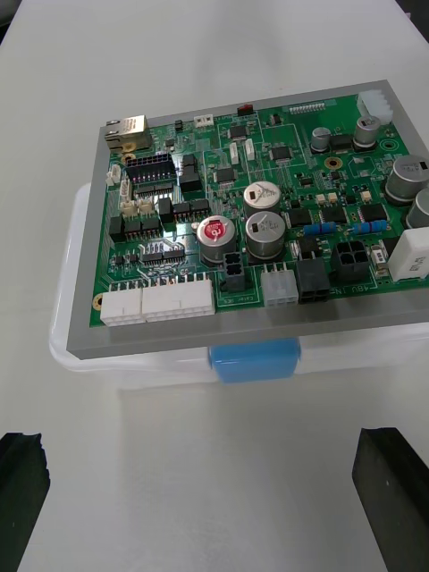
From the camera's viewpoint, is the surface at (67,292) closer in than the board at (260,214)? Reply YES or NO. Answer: NO
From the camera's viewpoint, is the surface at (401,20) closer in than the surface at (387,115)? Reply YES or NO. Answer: NO
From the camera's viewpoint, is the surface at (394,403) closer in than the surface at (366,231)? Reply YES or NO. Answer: NO
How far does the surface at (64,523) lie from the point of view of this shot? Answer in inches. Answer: 10.2 inches
